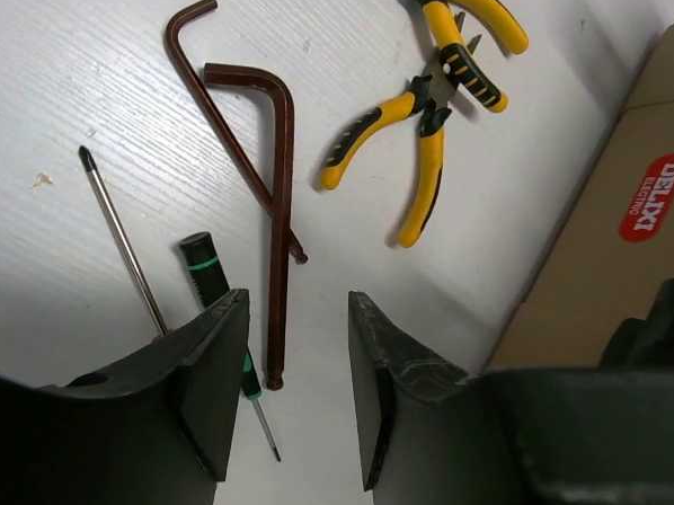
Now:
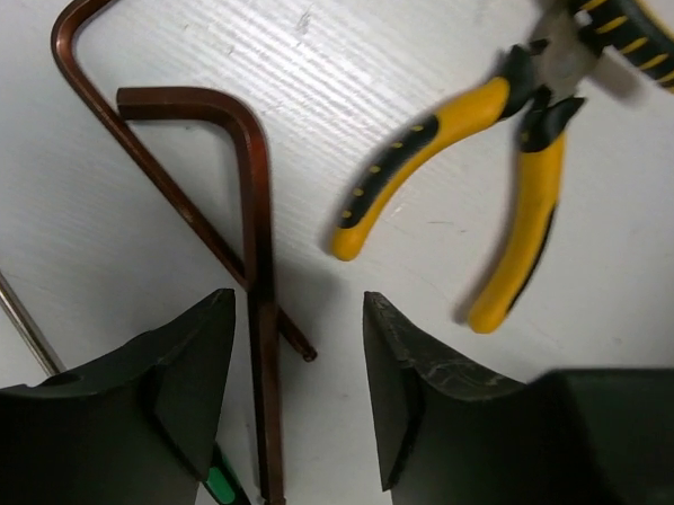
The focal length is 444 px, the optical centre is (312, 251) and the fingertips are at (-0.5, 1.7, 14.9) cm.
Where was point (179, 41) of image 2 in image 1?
[238, 45]
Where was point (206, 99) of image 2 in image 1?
[262, 75]
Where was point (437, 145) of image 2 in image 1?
[380, 124]
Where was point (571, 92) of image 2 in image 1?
[445, 105]
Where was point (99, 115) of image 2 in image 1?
[190, 79]
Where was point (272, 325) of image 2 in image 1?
[285, 243]
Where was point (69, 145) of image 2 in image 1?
[165, 96]
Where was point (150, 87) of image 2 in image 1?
[225, 64]
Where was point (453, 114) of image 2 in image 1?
[388, 107]
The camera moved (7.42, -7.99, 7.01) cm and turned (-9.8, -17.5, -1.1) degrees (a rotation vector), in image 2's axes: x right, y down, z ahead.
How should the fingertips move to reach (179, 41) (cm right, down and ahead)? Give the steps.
In image 1: (238, 45)
Lens distortion: small
Without the rotation = (238, 45) rotated by (9.8, 17.5, 1.1) degrees = (380, -56)
Disparity in x = 380 − 179 = 201 px
Pixels from centre = 380 − 312 = 68 px
Depth = (focal length × move right − pixels from centre × move ahead) / disparity = (444 × 7.42 − 68 × 7.01) / 201 = (3294.48 − 476.68) / 201 = 2817.8 / 201 = 14.0 cm
Right of the camera = (x − centre x) × depth / focal length = (179 − 312) × 14.0 / 444 = -4.2 cm
Down from the camera = (y − centre y) × depth / focal length = (41 − 251) × 14.0 / 444 = -6.6 cm
From the fingertips = (right, down, depth) − fingertips = (-4.2, -6.6, 14.0) − (-0.5, 1.7, 14.9) = (-3.7, -8.3, -0.9) cm
Would the fingertips close on that exact spot? no
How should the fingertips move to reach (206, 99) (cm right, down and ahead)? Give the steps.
In image 1: (262, 75)
Lens distortion: small
Without the rotation = (262, 75) rotated by (9.8, 17.5, 1.1) degrees = (406, -24)
Disparity in x = 406 − 206 = 200 px
Pixels from centre = 406 − 312 = 94 px
Depth = (focal length × move right − pixels from centre × move ahead) / disparity = (444 × 7.42 − 94 × 7.01) / 200 = (3294.48 − 658.94) / 200 = 2635.54 / 200 = 13.2 cm
Right of the camera = (x − centre x) × depth / focal length = (206 − 312) × 13.2 / 444 = -3.2 cm
Down from the camera = (y − centre y) × depth / focal length = (99 − 251) × 13.2 / 444 = -4.5 cm
From the fingertips = (right, down, depth) − fingertips = (-3.2, -4.5, 13.2) − (-0.5, 1.7, 14.9) = (-2.7, -6.2, -1.7) cm
Would the fingertips close on that exact spot? no
